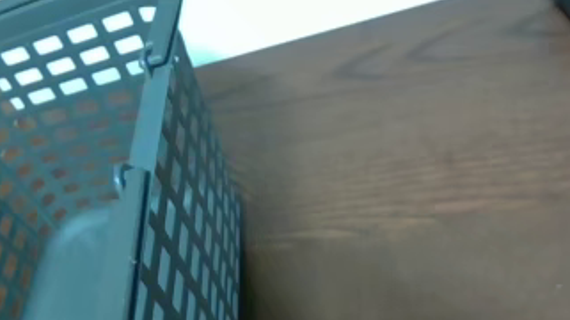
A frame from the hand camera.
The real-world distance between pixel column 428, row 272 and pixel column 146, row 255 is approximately 30 centimeters.
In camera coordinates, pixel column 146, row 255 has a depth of 28 centimeters.
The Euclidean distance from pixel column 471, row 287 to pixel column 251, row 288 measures 19 centimeters.
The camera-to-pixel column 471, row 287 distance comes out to 49 centimeters.
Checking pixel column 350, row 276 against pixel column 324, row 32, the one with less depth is pixel column 350, row 276.
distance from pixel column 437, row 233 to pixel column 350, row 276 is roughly 9 centimeters
